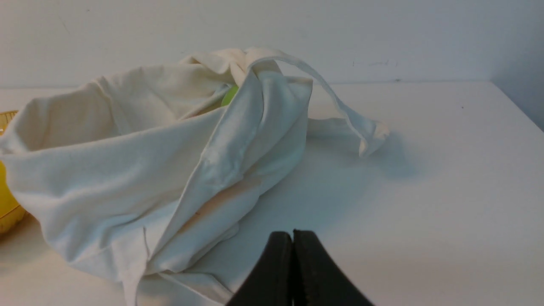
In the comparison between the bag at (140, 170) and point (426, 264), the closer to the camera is point (426, 264).
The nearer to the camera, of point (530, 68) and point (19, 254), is point (19, 254).
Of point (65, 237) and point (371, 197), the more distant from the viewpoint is point (371, 197).
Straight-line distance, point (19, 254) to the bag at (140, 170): 16.9 cm.
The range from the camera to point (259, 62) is 30.8 cm.
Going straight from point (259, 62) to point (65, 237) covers 19.2 cm.
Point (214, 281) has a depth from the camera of 30.4 cm.
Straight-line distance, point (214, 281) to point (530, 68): 61.3 cm.
